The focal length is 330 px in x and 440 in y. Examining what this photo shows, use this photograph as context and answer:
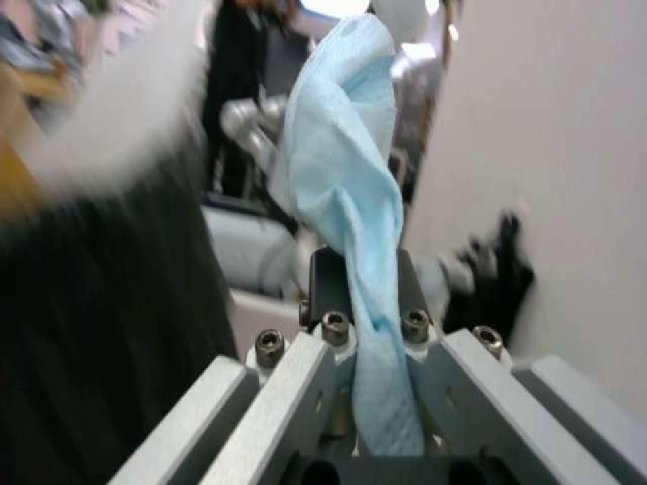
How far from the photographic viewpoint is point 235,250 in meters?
0.850

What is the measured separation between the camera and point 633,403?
0.625 m

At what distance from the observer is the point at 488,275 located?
38.06 inches

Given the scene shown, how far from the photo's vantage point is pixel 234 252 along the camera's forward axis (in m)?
0.851

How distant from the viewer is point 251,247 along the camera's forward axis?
85.4 centimetres

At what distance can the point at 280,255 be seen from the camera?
0.869 meters
